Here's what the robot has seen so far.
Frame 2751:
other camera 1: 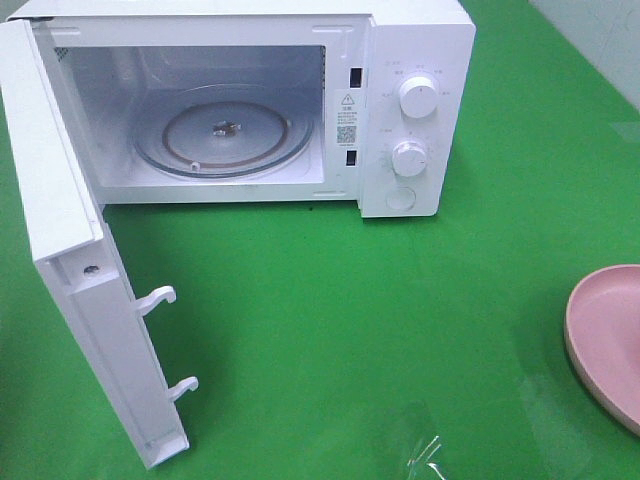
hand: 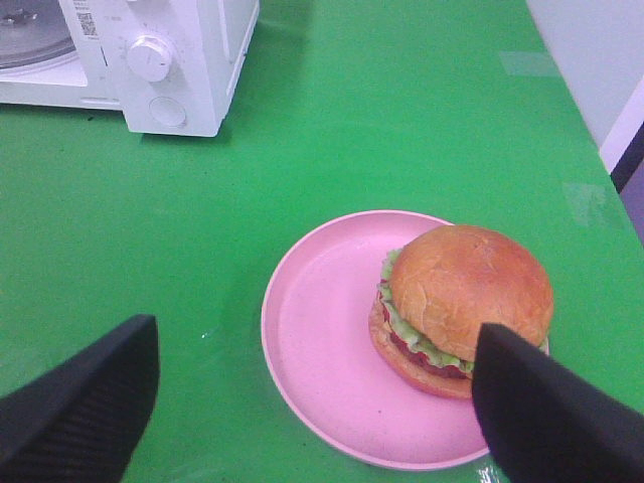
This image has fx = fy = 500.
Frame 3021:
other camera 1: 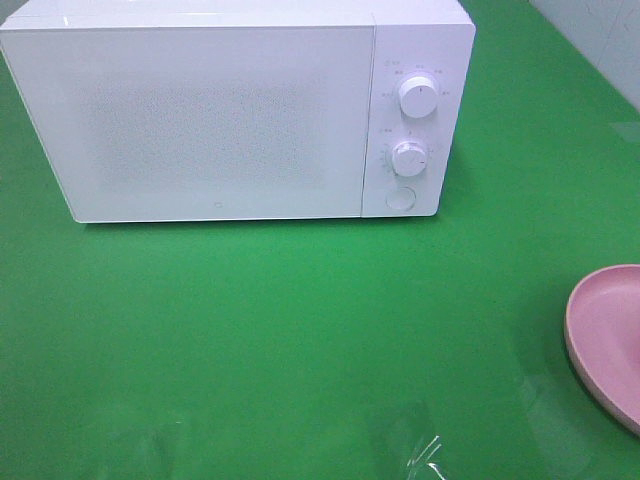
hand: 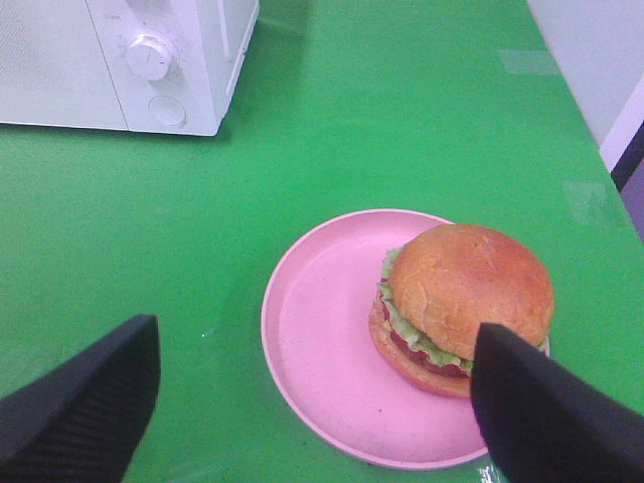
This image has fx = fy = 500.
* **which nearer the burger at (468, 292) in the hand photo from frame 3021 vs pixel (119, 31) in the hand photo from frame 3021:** the burger at (468, 292) in the hand photo from frame 3021
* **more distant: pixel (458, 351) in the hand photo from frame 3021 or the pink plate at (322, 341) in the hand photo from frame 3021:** the pink plate at (322, 341) in the hand photo from frame 3021
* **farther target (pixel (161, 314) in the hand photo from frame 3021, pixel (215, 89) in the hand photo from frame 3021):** pixel (215, 89) in the hand photo from frame 3021
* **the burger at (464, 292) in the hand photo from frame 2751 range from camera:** 12.5 inches
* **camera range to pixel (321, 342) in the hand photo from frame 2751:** 15.3 inches
